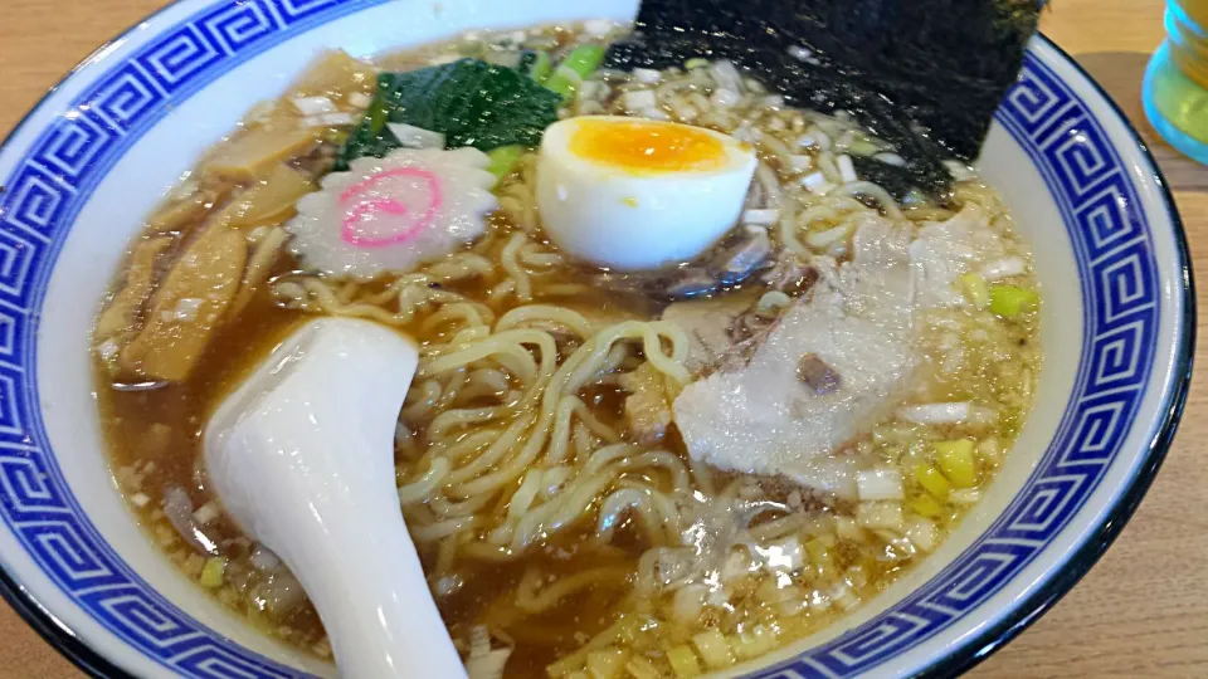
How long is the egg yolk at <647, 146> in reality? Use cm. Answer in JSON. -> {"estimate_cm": 3.6}
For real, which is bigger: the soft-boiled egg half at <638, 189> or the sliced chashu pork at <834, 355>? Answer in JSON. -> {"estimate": "sliced chashu pork"}
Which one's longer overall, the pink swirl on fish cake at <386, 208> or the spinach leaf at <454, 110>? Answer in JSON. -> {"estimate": "spinach leaf"}
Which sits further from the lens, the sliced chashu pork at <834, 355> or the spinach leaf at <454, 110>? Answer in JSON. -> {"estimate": "spinach leaf"}
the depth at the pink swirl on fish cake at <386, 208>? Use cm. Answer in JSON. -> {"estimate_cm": 24.5}
